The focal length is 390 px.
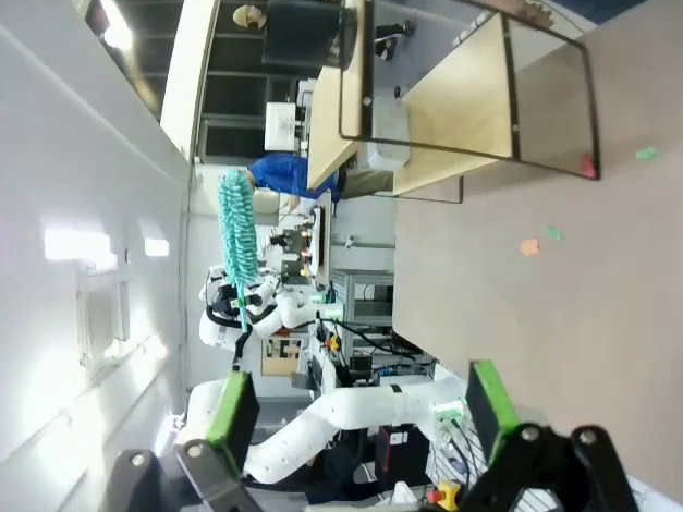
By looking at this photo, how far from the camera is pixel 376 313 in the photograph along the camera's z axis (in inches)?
100.92

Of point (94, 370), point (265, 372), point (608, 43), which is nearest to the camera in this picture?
point (608, 43)

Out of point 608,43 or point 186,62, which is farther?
point 186,62

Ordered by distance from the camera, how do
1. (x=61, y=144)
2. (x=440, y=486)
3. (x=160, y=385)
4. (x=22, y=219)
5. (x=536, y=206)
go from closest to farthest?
(x=536, y=206)
(x=440, y=486)
(x=22, y=219)
(x=61, y=144)
(x=160, y=385)

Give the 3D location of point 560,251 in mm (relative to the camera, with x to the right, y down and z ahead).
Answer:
(326, -9, 520)

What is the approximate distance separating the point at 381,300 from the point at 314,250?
2.326 ft

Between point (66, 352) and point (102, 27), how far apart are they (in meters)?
5.131

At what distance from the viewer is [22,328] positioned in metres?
1.585

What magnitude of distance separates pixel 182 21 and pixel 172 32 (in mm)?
222

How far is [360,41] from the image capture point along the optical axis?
0.367m

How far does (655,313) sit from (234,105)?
5.938m

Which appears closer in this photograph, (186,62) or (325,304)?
(325,304)

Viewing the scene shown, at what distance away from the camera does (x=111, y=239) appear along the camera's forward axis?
296.1cm

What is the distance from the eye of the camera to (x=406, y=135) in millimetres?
695

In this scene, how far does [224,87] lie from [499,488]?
614.8 cm

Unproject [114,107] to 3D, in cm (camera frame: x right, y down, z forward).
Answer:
(-186.9, -124.1, 269.7)

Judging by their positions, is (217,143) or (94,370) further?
(217,143)

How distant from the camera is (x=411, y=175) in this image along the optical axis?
69.9 cm

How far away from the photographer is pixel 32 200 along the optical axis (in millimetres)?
1699

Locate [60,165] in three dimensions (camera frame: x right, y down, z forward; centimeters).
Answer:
(-178.1, -58.9, 198.5)

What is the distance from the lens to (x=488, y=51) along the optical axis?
17.13 inches

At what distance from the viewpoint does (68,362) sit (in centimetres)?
208.7

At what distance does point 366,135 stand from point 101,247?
3081mm
